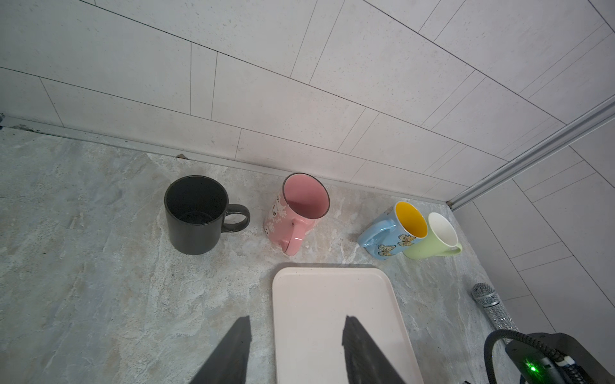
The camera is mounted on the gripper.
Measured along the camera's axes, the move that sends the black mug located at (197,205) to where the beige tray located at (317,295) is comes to 203 millimeters right, 152 millimeters down and 29 millimeters forward.
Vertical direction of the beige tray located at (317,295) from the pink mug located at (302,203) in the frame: down
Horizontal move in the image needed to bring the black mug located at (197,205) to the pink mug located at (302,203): right.
